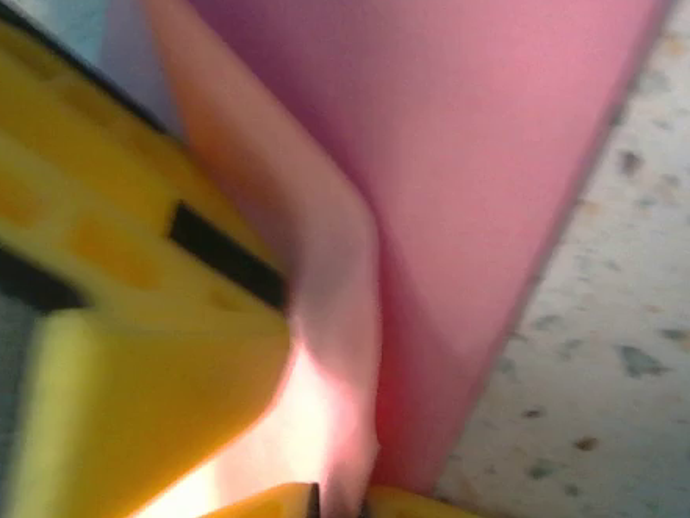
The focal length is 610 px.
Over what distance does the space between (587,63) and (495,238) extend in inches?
0.84

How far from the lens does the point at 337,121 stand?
86 mm

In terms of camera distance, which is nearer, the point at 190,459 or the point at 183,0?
the point at 190,459

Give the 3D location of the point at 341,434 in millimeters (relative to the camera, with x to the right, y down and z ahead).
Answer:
(-1, 26, 89)

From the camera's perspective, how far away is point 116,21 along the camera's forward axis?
0.376ft

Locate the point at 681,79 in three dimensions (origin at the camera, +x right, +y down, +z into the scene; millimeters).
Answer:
(33, -17, 61)

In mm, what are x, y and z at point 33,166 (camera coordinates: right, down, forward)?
(-32, -10, 63)

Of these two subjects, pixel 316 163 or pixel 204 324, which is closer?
pixel 204 324

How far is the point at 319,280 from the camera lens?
8.9 centimetres

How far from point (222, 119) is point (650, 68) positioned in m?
0.062

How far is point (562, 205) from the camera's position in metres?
0.069

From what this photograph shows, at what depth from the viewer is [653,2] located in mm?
61

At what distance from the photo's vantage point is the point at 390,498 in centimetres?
8.1

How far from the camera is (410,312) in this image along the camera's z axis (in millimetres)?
83

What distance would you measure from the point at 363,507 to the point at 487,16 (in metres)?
0.063

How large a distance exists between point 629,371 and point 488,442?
2.0 cm

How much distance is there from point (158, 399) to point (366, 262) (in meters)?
0.034

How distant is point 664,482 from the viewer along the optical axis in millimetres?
66

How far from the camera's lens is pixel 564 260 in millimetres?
70
